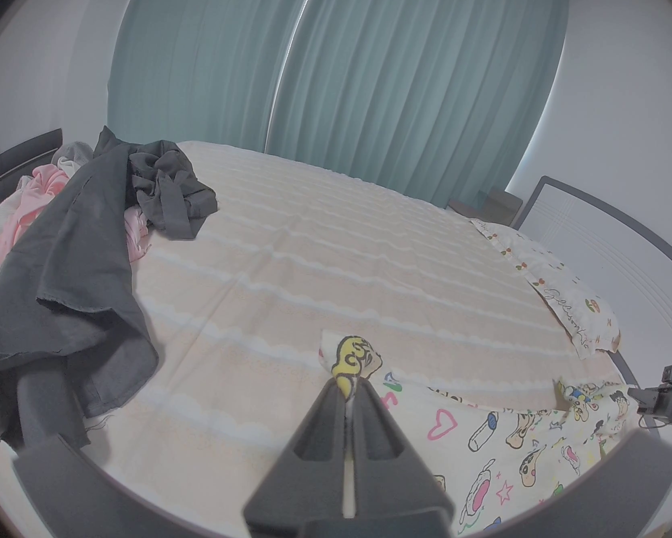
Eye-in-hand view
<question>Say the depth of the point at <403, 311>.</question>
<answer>11.1 inches.</answer>
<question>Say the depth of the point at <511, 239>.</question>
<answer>26.4 inches.</answer>
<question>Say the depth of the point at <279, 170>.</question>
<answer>28.9 inches.</answer>
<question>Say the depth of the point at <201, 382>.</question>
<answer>5.6 inches.</answer>
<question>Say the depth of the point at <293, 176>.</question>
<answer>28.0 inches.</answer>
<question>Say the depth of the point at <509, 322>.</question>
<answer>13.0 inches.</answer>
